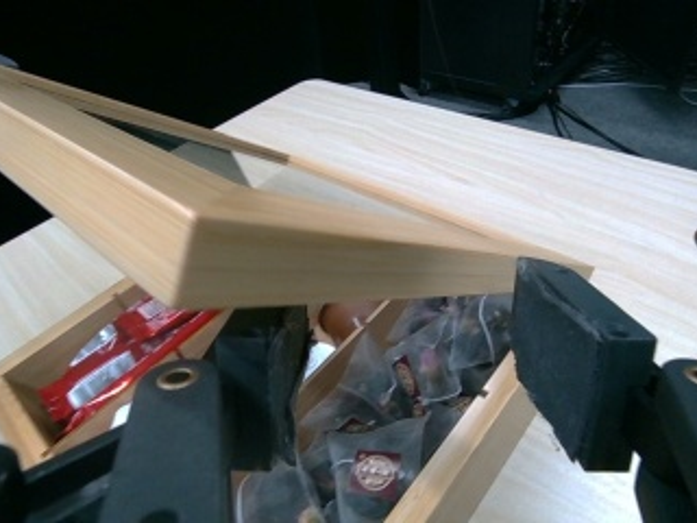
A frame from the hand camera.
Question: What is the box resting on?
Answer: It is resting on a light wood-grain table.

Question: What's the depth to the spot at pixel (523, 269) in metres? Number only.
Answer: 0.091

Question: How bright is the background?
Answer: Mostly very dark.

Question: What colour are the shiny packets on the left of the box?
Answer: They are red with some silver or white.

